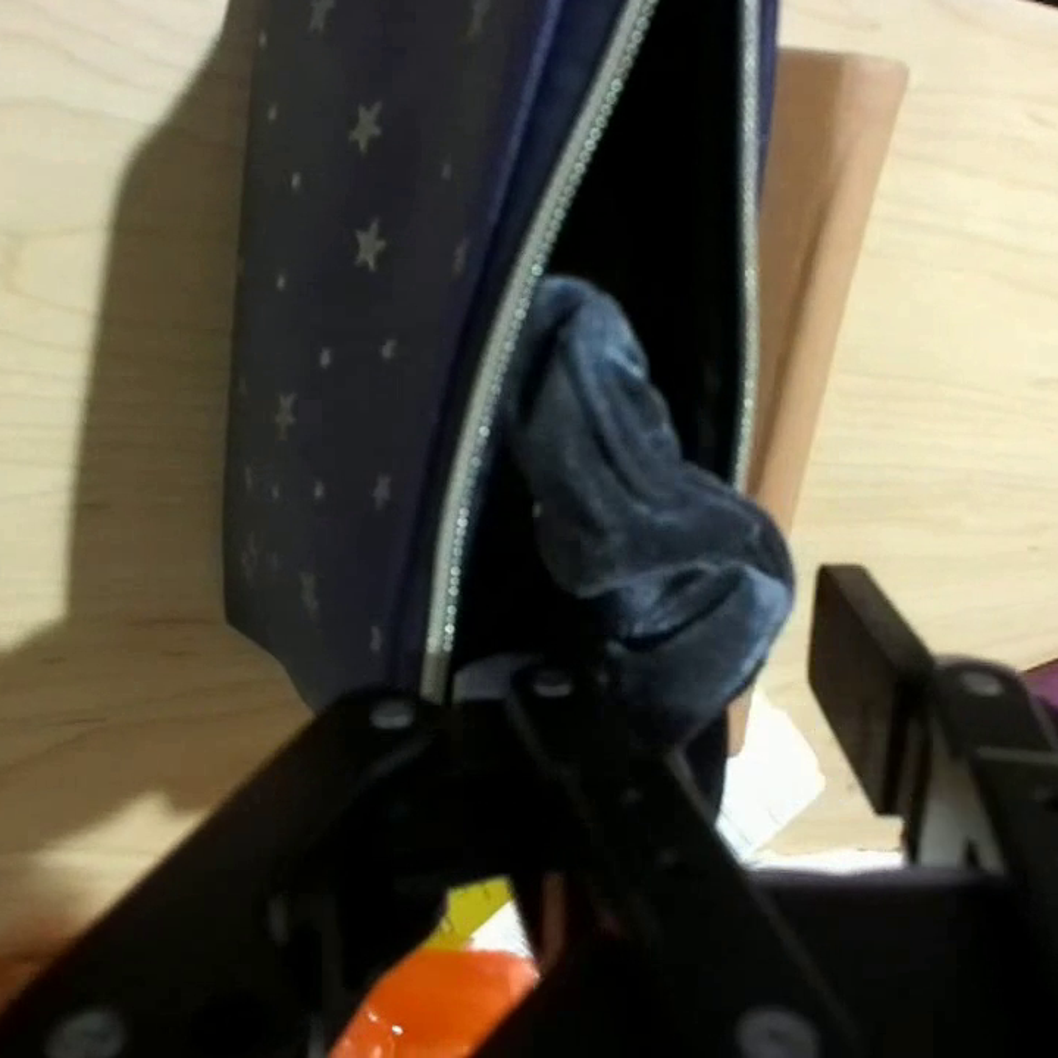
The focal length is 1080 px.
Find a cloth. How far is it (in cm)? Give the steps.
Location: (663, 548)
Opposite edges: (530, 309), (740, 691)
Size in pixels = sqrt((740 - 530)^2 + (691 - 309)^2) = 436 px
Physical size ≈ 5.5 cm
Depth = focal length * physical size / size in pixels = 1080 * 5.5 / 436 = 13.6 cm
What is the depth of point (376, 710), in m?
0.12
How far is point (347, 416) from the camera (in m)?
0.17
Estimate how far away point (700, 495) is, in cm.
13.0
